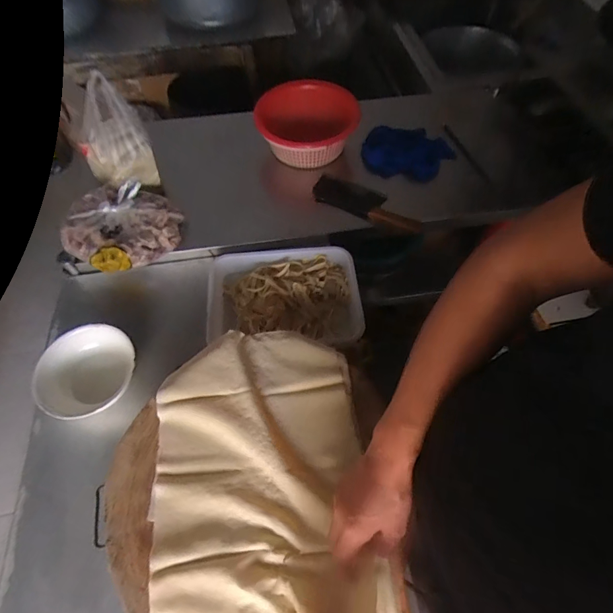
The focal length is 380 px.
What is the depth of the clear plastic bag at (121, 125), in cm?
76.1
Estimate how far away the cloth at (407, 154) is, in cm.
93.4
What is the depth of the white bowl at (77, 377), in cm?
65.8
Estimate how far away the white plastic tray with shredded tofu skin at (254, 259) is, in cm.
76.0
